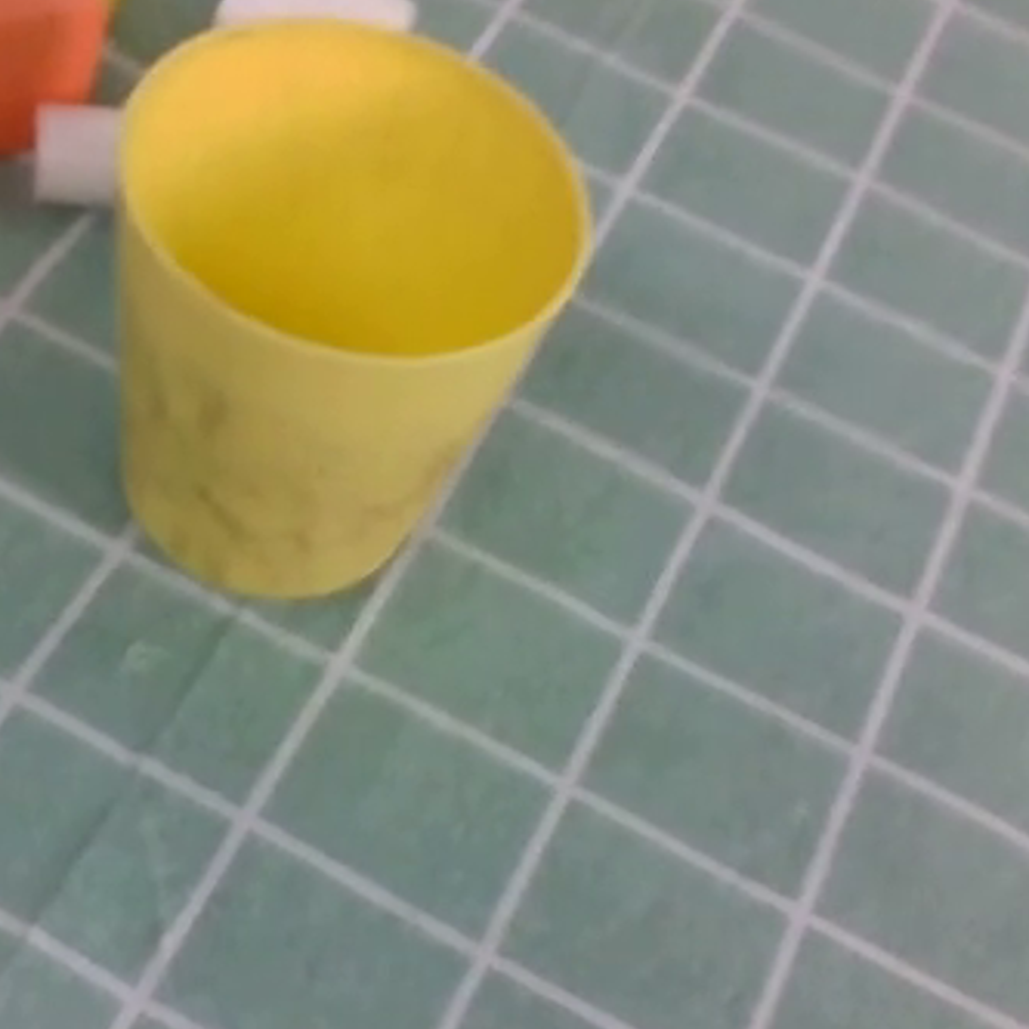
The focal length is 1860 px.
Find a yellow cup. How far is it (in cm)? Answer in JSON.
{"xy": [353, 220], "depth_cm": 35.7}
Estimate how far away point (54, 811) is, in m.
0.330
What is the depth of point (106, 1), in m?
0.437
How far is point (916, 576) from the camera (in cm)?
39.8
